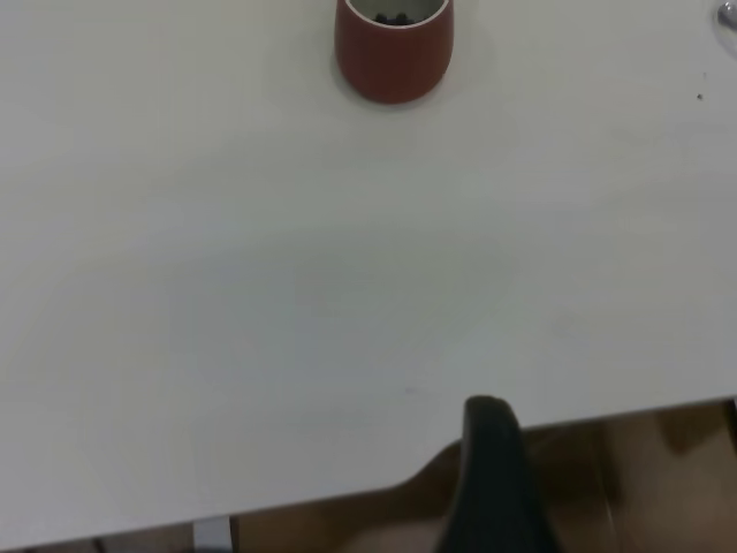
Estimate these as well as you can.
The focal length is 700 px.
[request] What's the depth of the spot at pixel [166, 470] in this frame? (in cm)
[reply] 46.2
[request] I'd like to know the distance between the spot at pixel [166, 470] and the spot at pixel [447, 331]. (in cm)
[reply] 20.8
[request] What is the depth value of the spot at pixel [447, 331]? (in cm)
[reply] 49.0
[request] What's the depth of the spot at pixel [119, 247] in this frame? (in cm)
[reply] 51.1
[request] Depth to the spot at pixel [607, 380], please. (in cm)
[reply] 47.9
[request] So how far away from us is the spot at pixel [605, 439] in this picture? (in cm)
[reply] 123.8
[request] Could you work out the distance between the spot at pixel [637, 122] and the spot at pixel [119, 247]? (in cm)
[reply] 39.8
